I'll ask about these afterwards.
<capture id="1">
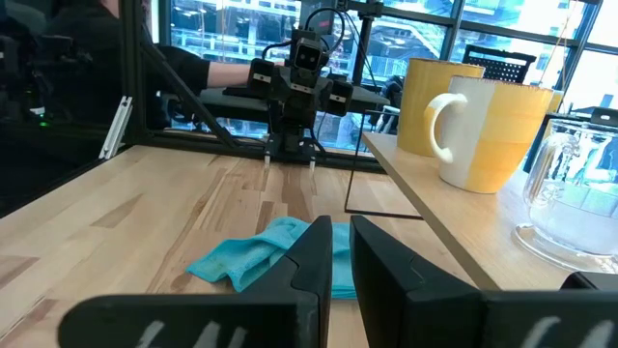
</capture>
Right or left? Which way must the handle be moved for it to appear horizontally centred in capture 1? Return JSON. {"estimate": "left"}
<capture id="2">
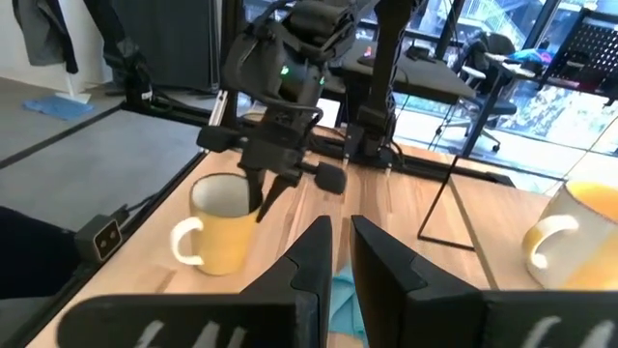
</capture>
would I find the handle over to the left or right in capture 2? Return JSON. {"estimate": "left"}
